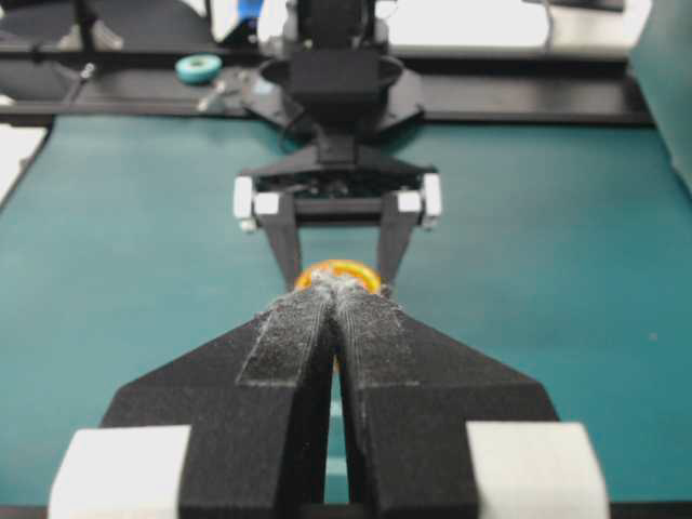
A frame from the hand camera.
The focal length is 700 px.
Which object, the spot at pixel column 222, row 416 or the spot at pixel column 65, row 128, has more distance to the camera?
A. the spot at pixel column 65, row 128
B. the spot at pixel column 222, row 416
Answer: A. the spot at pixel column 65, row 128
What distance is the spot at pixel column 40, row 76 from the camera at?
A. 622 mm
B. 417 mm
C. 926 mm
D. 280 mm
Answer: A. 622 mm
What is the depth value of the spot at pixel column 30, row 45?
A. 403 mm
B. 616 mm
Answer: B. 616 mm
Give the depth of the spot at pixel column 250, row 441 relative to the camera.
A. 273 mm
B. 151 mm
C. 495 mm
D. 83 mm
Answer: D. 83 mm
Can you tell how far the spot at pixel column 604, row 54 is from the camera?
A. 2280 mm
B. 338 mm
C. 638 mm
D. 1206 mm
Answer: C. 638 mm
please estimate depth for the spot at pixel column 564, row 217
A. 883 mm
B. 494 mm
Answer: B. 494 mm
